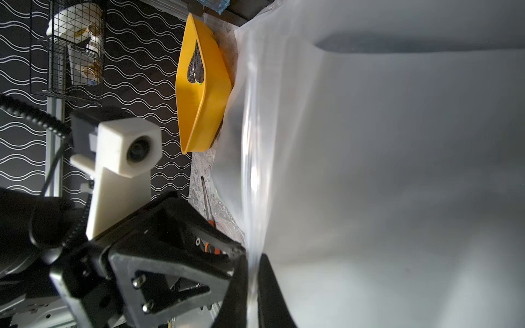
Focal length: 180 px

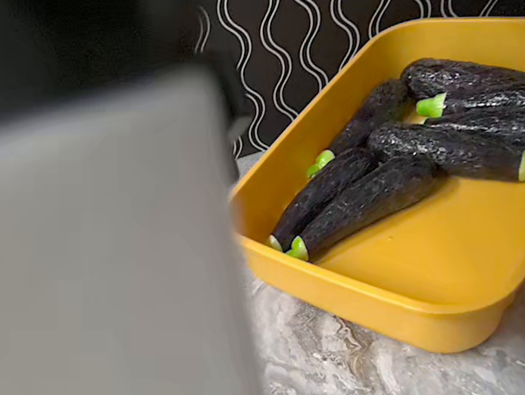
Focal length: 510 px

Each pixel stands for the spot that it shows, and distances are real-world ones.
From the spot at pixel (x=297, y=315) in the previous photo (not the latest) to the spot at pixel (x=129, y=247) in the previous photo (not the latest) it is 191 mm.
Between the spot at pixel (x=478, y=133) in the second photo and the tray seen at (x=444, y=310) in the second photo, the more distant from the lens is the spot at pixel (x=478, y=133) in the second photo.
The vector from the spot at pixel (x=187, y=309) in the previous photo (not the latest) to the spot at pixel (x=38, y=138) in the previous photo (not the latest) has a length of 703 mm.
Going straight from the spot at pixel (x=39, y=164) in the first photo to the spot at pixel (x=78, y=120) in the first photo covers 644 mm.
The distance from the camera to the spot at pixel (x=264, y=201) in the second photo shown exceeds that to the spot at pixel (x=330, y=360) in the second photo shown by 95 mm.
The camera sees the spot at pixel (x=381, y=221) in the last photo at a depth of 512 mm.
